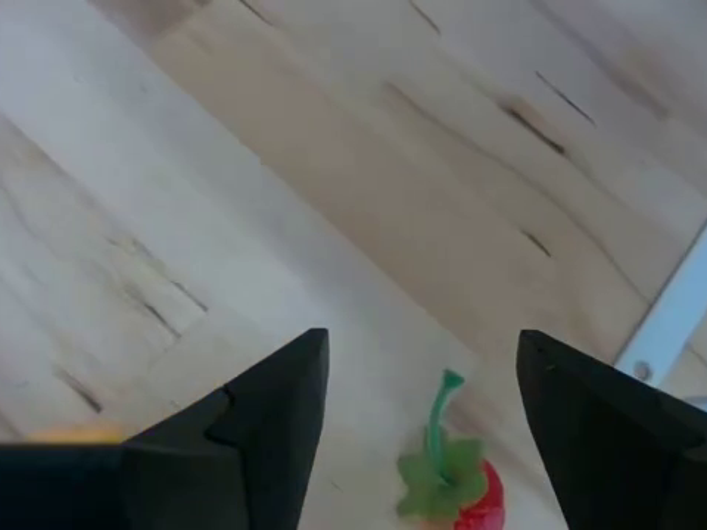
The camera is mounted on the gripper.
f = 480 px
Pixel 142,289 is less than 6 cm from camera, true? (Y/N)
N
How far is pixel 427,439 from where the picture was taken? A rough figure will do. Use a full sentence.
In this image, the depth of pixel 427,439 is roughly 13 cm.
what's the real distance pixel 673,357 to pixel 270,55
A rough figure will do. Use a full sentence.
The distance separating pixel 673,357 and pixel 270,55 is roughly 17 cm.
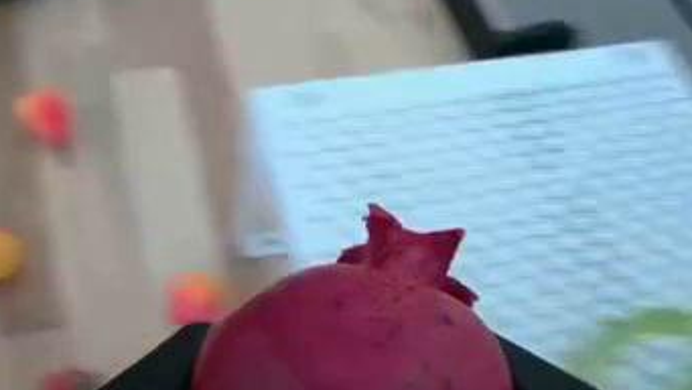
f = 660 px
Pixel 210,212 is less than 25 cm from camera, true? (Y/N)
N
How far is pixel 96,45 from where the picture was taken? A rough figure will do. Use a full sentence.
In this image, the depth of pixel 96,45 is roughly 46 cm.
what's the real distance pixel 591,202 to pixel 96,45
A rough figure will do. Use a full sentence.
The distance separating pixel 591,202 and pixel 96,45 is roughly 35 cm.
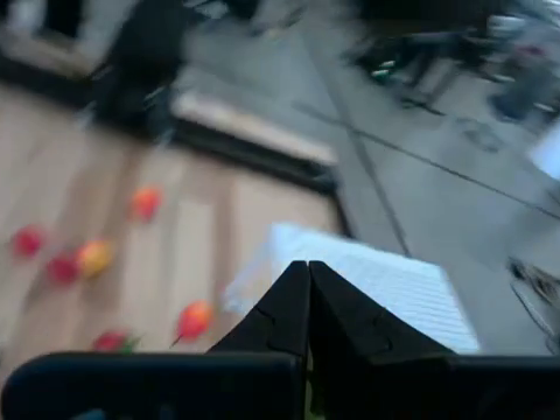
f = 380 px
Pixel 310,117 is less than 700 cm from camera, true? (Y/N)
Y
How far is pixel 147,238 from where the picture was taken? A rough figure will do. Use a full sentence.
In this image, the depth of pixel 147,238 is roughly 44 cm.
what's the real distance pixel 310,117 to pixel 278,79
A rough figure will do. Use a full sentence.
The distance separating pixel 310,117 and pixel 278,79 is roughly 49 cm.
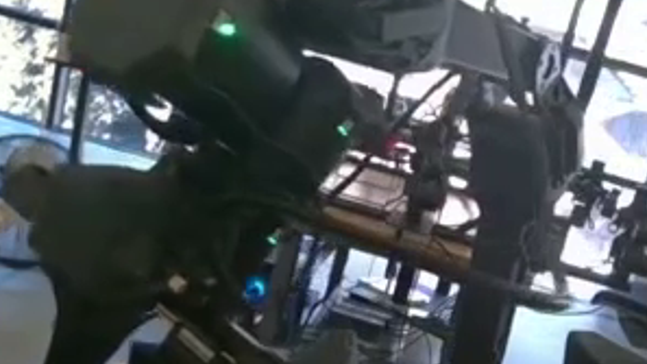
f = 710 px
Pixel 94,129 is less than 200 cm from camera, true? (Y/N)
N
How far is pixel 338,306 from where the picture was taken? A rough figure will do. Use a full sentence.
In this image, the depth of pixel 338,306 is roughly 299 cm.
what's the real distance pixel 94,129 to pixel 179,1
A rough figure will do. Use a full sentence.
The distance separating pixel 94,129 and pixel 179,1 is roughly 488 cm.
